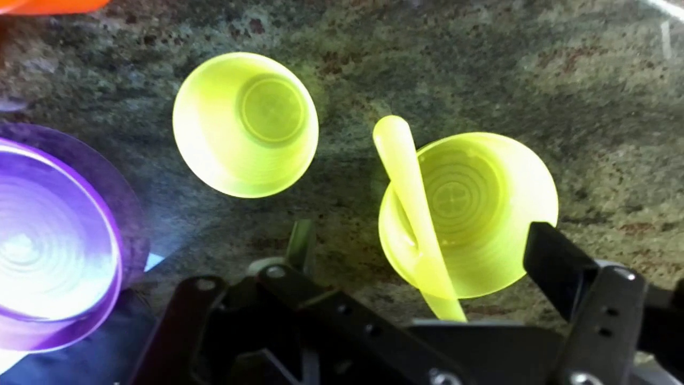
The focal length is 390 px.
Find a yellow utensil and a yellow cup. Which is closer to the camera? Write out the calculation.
Yellow utensil: at (393, 138), depth ≈ 23.6 cm
Yellow cup: at (246, 119), depth ≈ 28.8 cm
Compare the depths: 23.6 < 28.8
Closer to the camera: yellow utensil
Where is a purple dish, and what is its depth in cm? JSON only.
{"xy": [60, 237], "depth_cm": 31.5}
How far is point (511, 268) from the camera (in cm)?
28.3
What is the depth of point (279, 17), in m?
0.267
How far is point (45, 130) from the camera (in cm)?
29.2
